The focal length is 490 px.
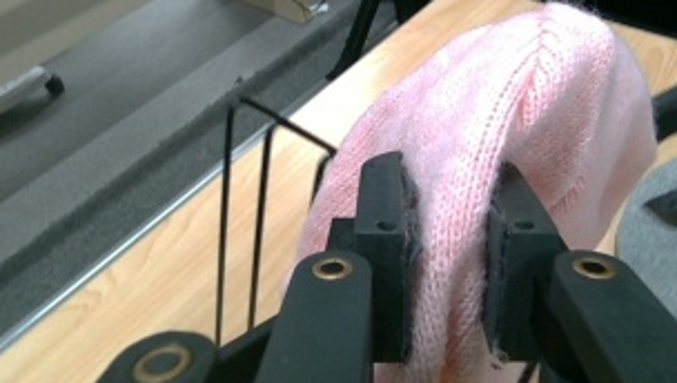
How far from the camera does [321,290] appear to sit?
6.7cm

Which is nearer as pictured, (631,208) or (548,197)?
(548,197)

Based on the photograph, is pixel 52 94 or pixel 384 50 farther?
pixel 52 94

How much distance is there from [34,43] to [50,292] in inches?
22.07

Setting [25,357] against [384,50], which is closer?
[25,357]

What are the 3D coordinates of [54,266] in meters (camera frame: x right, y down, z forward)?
(-0.653, 0.170, 1.194)

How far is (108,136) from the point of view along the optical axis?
1446 mm

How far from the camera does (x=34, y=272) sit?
1194mm

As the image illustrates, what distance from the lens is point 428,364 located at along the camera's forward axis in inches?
3.25

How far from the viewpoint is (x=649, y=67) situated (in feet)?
1.36

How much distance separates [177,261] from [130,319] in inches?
1.98

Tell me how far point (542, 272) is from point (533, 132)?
0.105 ft

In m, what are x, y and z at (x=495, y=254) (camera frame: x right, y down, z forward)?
(0.026, 0.011, 0.080)

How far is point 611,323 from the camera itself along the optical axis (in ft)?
0.18

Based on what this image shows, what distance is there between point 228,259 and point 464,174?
317 millimetres

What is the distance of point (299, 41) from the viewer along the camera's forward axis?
1.58m

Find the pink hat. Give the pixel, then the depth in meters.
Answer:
(537, 107), 0.092 meters

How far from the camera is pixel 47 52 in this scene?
1163 millimetres
